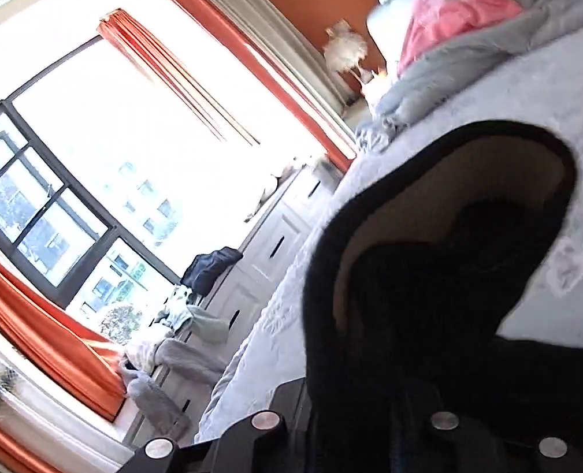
As far as I can tell, pixel 173,217 is 7.7 feet from the camera.
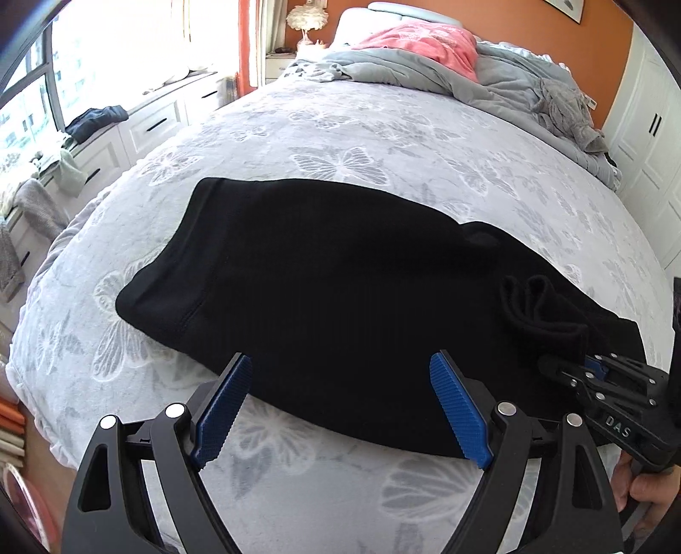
As far as I can tell, pixel 382,143 is 1.3 feet from the camera.
